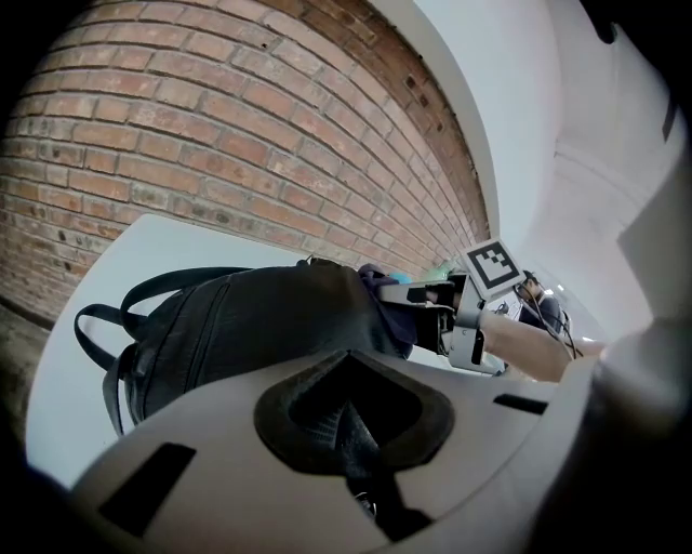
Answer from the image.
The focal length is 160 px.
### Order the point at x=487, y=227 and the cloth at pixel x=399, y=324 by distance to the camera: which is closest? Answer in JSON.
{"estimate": "cloth at pixel x=399, y=324"}

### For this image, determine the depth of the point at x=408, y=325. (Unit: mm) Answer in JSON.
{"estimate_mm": 216}

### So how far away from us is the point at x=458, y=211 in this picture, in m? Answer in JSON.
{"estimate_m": 0.758}

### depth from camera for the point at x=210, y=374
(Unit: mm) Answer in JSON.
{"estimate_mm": 112}

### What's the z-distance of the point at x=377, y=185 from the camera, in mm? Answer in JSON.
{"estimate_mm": 478}

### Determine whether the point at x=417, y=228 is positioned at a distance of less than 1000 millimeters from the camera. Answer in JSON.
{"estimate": true}

